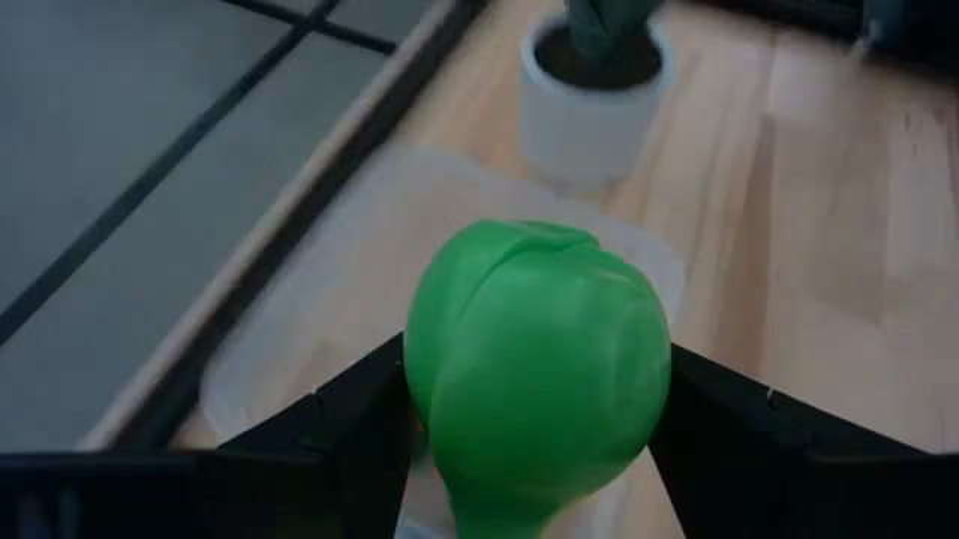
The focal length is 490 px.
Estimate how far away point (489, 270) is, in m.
0.074
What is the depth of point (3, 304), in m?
1.296
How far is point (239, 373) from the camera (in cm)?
26.7
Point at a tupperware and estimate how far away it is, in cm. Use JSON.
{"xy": [301, 345], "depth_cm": 27.3}
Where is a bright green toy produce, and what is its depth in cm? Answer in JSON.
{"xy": [538, 376], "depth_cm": 6.8}
